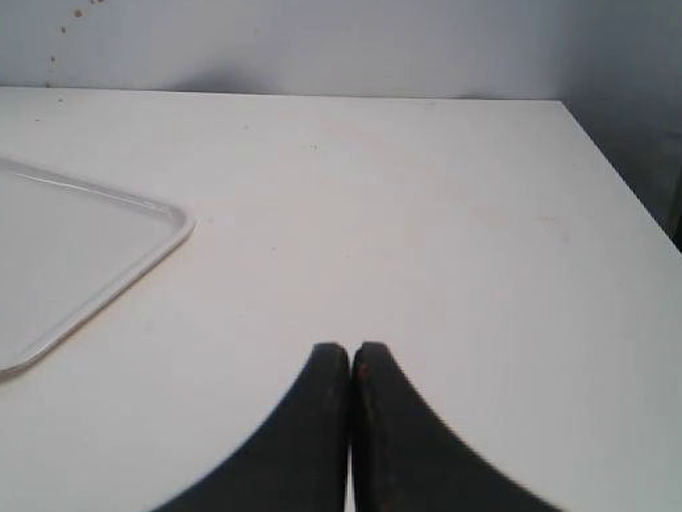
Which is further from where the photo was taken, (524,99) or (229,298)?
(524,99)

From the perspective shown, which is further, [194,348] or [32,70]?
[32,70]

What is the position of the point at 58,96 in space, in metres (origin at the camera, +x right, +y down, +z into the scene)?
(-0.298, -0.168, 0.685)

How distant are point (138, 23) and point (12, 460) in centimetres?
49.3

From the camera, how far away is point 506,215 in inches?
20.39

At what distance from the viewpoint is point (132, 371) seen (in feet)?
1.192

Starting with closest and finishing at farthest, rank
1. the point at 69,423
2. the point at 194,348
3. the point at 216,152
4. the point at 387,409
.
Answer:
the point at 387,409, the point at 69,423, the point at 194,348, the point at 216,152

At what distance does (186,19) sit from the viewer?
0.667 metres

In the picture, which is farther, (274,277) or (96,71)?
(96,71)

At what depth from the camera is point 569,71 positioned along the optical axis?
691 mm

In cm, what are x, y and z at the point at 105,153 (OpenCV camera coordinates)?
(-21.0, -9.2, 58.0)

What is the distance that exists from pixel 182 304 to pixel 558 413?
231mm

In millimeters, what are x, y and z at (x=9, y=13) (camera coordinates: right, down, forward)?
(-336, -246, 660)

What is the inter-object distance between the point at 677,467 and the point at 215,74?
0.572 m

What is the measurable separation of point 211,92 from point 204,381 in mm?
439

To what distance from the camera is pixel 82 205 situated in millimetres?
502

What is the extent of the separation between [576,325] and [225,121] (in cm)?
39.9

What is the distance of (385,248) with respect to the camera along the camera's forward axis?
47.3cm

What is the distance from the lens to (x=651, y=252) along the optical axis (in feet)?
1.585

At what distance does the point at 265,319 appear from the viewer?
40.3cm

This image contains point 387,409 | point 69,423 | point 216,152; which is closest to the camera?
point 387,409

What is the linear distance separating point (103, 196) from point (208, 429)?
0.843 feet

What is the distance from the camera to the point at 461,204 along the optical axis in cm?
52.9
